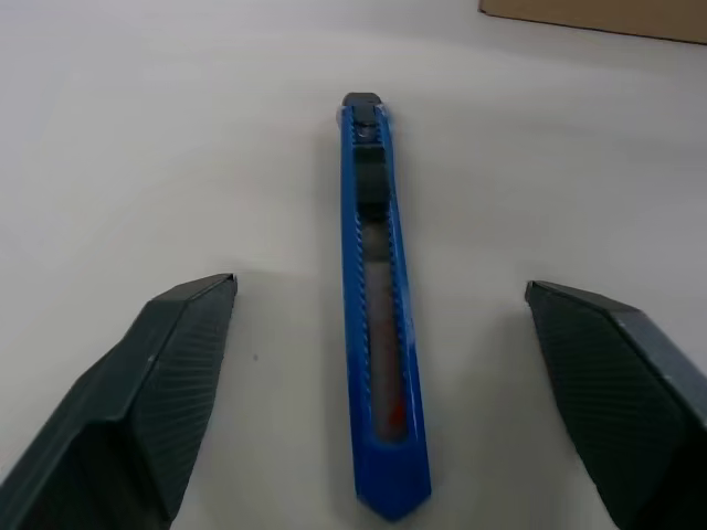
1. At what distance from the camera does the point at (x=523, y=298) appear? A rough figure will do. Say it as you would aloud.
eleven centimetres
2. Taking depth into account, what's the distance between the point at (x=394, y=325) and the point at (x=523, y=298)? A rough figure will do. Say it as you would aloud.
three centimetres
3. How far back from the lens is the point at (x=170, y=334)? A rough figure will do. Say it as you would aloud.
seven centimetres
4. Tell me the distance from the viewpoint to the point at (x=461, y=405). A rough figure will do. Say it as you would aloud.
nine centimetres
5. Determine whether the point at (x=394, y=325) is located at a distance greater than 6 centimetres from the camera.
yes
6. I want to know how far the point at (x=261, y=286) is from the camera. A rough figure will do. Say it as you would aloud.
eleven centimetres
